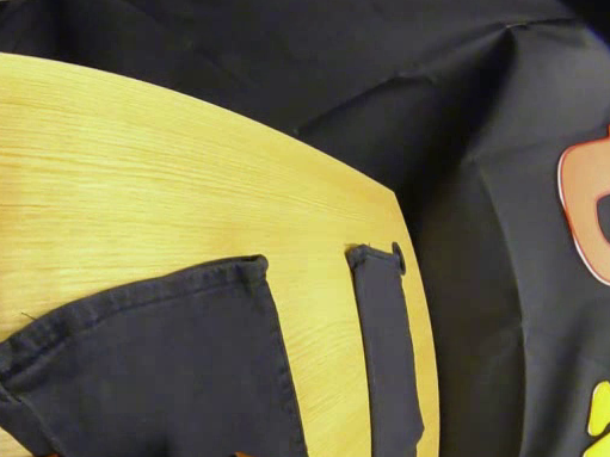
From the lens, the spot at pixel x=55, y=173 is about 152 millimeters away.
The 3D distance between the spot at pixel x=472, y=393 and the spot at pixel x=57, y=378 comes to 710 millimeters.
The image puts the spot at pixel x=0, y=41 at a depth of 482 millimeters.
